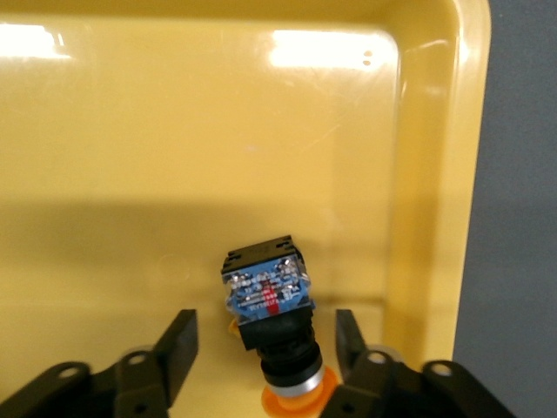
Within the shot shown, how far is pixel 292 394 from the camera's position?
15.1 centimetres

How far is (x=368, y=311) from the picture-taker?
179 mm

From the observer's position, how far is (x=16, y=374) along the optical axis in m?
0.171

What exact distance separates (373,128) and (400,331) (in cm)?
10.2

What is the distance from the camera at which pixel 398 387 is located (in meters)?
0.103

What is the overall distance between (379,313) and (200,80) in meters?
0.146

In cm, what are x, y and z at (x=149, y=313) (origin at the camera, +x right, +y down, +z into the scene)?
(-6.7, 5.3, 17.0)

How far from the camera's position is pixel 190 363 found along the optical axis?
0.148 metres

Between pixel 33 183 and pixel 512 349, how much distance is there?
0.876 ft

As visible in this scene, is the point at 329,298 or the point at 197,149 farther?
the point at 329,298

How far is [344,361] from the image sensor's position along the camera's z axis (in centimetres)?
13.3

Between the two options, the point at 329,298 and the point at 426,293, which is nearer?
the point at 426,293

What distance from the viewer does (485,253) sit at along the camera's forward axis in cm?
17.9

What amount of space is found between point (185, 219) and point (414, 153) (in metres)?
0.111

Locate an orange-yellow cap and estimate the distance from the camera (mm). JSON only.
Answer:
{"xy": [300, 403], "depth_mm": 153}

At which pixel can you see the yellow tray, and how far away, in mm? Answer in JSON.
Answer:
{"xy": [175, 131], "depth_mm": 152}

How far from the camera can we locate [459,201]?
14.1cm

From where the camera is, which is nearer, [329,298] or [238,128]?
[238,128]

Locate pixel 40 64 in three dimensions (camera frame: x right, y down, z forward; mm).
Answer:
(-103, -62, 142)
